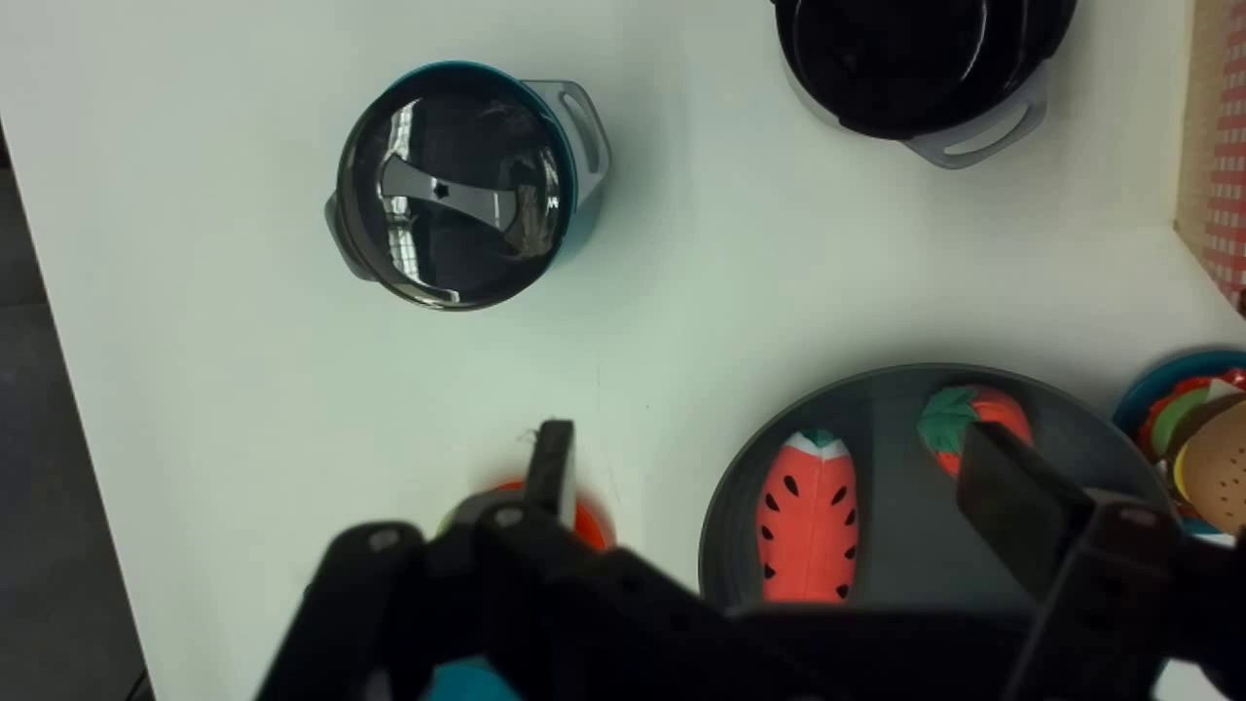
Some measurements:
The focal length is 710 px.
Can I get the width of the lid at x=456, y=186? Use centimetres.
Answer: Approx. 11cm
